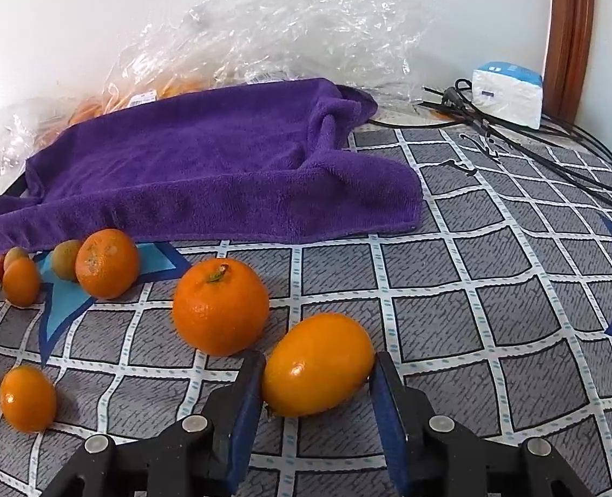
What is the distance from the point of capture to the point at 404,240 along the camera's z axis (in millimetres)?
180

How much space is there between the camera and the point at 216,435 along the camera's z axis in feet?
0.225

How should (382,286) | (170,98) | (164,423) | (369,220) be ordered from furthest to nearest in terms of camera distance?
1. (170,98)
2. (369,220)
3. (382,286)
4. (164,423)

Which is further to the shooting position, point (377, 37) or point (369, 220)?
point (377, 37)

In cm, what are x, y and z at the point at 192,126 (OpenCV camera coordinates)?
(-12.3, -13.4, 33.1)

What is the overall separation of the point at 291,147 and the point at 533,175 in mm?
209

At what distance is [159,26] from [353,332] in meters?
0.460

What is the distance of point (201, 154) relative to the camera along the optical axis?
27.2cm

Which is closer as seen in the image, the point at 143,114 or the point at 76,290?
the point at 76,290

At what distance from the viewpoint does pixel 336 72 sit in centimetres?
37.7

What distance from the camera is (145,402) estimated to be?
0.120 m

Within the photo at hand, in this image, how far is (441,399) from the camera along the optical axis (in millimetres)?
111

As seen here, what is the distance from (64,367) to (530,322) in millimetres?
236

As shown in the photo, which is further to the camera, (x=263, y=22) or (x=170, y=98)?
(x=263, y=22)

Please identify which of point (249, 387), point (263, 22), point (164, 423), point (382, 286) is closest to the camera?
point (249, 387)

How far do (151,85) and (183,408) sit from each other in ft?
1.427

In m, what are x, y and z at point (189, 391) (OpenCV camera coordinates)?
(-0.049, 0.059, 0.124)

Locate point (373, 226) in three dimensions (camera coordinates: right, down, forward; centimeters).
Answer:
(3.8, -1.2, 18.3)

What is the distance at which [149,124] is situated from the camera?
33.8cm

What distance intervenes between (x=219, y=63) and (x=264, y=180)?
0.329 metres

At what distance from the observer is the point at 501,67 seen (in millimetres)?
324

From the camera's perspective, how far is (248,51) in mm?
382

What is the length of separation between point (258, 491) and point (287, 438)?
0.023 metres
